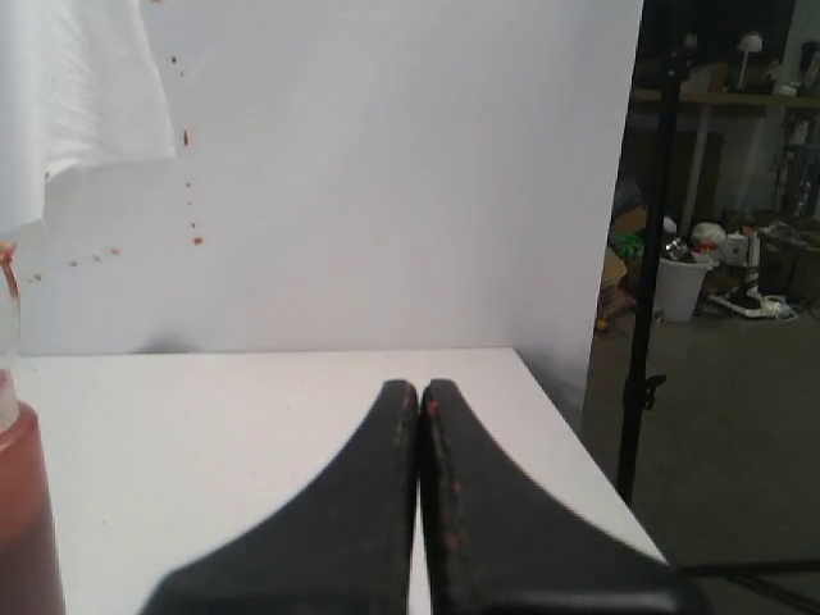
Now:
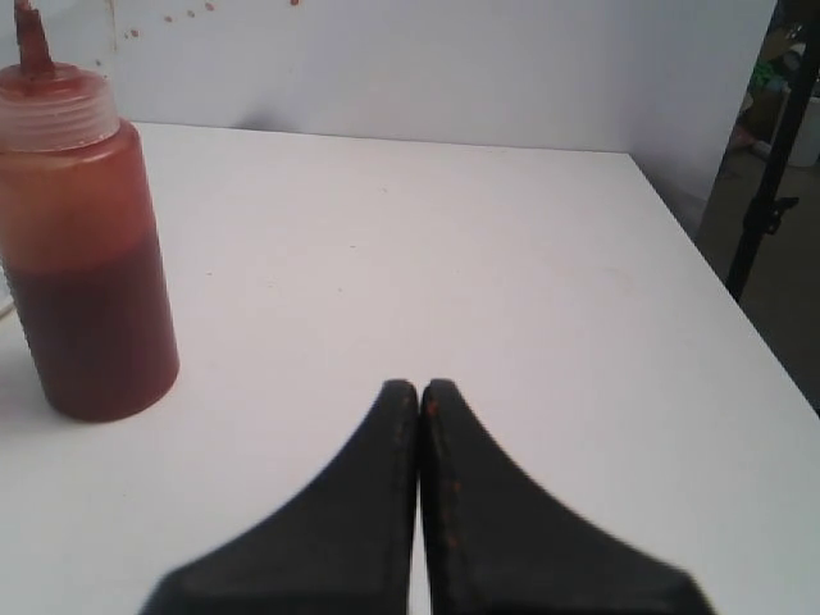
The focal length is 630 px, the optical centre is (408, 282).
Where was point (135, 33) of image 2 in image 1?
[38, 278]
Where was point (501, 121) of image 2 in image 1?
[395, 328]
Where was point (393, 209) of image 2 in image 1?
[297, 428]
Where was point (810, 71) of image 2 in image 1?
[649, 269]
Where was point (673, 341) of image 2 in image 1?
hidden
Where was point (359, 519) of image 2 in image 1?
on the gripper
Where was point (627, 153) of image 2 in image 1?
[511, 347]
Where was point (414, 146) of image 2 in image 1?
[316, 358]
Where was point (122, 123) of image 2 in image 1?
[21, 409]
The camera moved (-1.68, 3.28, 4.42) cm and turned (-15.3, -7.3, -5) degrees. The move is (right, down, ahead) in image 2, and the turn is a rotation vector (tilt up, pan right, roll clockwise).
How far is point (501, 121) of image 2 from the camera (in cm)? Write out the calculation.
Same point in image 1: (395, 328)
Lens distortion: small
Without the rotation = (395, 328) rotated by (15.3, 7.3, 5) degrees = (480, 160)
Disparity in y = 160 - 121 = 39 px
Pixels from centre = 160 - 282 = -122 px
Depth = (focal length · move down - pixels from centre · move ahead) / disparity = (630 · 3.28 - (-122) · 4.42) / 39 = (2066.4 - (-539.24)) / 39 = 2605.64 / 39 = 66.8 cm
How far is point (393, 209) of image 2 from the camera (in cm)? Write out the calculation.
Same point in image 1: (297, 428)
Lens distortion: small
Without the rotation = (297, 428) rotated by (15.3, 7.3, 5) degrees = (376, 250)
Disparity in y = 250 - 209 = 41 px
Pixels from centre = 250 - 282 = -32 px
Depth = (focal length · move down - pixels from centre · move ahead) / disparity = (630 · 3.28 - (-32) · 4.42) / 41 = (2066.4 - (-141.44)) / 41 = 2207.84 / 41 = 53.8 cm
